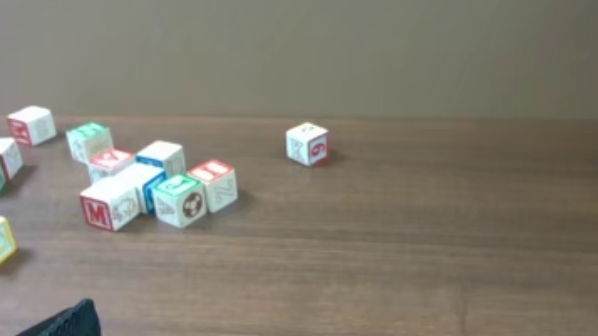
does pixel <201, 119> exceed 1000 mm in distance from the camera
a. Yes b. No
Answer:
b.
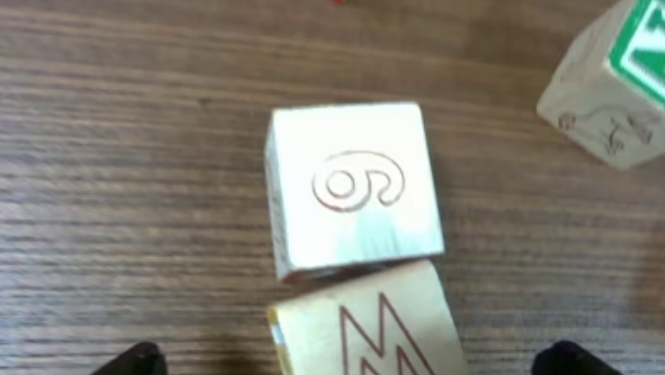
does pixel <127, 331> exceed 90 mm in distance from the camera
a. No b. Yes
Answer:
b.
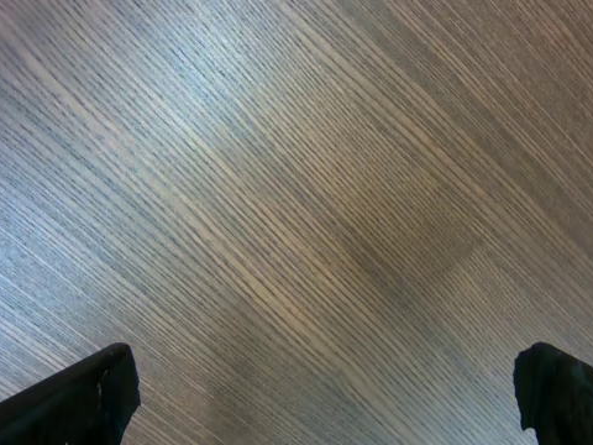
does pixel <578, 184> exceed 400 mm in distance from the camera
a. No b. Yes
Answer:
a.
